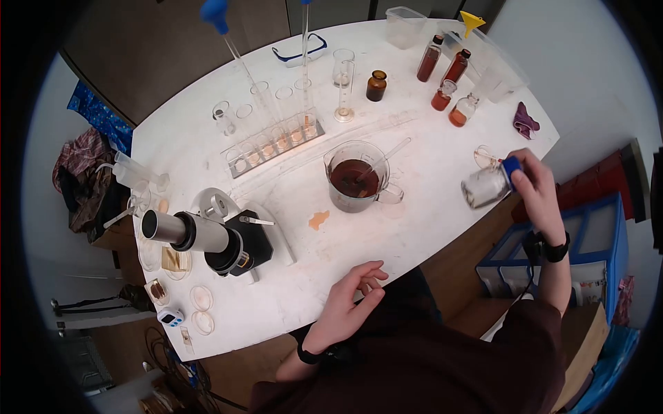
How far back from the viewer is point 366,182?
1.238 ft

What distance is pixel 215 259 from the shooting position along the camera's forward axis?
22.4cm

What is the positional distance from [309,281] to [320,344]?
12.6cm

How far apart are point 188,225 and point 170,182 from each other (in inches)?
16.13

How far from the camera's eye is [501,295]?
98.2cm

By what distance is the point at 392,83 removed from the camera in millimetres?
518

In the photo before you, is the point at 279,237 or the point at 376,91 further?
the point at 376,91

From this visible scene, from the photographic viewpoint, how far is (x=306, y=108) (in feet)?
1.248

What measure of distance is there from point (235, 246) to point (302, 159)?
25.6 centimetres

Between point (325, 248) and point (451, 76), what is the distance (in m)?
0.535

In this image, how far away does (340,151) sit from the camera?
0.339 meters

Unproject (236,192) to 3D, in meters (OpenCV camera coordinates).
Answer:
(-0.236, -0.020, 0.418)

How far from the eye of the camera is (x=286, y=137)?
0.431 m

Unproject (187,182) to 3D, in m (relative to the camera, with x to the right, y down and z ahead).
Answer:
(-0.390, -0.047, 0.418)

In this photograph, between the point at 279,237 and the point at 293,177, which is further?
the point at 293,177

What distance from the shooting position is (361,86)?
0.501m

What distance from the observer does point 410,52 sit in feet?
1.869

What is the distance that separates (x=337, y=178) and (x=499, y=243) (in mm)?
1361

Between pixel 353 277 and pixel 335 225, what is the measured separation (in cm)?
12.8

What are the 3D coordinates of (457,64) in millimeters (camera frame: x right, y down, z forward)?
(296, -359, 414)
